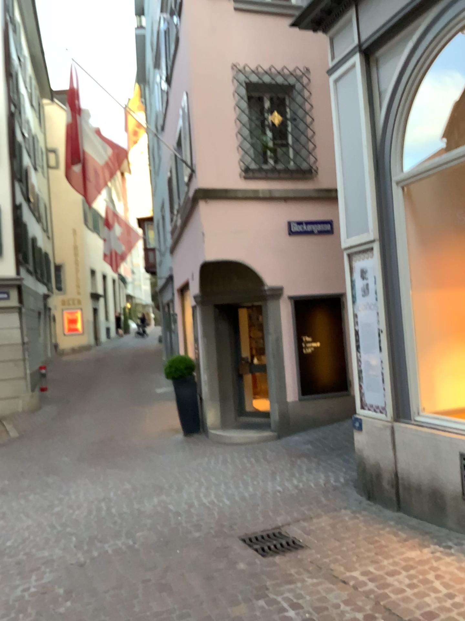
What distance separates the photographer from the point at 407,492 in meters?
4.36

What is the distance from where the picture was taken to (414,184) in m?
4.62

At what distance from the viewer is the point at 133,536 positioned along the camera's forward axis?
14.7 ft

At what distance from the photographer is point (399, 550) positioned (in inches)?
146

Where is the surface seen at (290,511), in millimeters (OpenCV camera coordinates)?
(541, 1900, 4750)

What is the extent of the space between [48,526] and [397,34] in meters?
5.42

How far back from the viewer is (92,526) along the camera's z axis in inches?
189

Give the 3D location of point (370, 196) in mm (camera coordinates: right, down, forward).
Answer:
(1289, -992, 4812)

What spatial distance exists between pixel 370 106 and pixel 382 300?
1838mm

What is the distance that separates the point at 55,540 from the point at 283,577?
2.22m

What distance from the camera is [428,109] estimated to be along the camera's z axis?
447cm

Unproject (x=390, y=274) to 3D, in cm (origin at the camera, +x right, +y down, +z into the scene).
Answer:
(139, -26, 457)

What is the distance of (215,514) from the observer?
15.8 ft

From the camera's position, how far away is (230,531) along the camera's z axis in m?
4.39

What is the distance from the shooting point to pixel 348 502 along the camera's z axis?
4855 mm

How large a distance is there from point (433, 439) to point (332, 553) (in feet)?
3.86

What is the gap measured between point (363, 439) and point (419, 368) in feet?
2.73
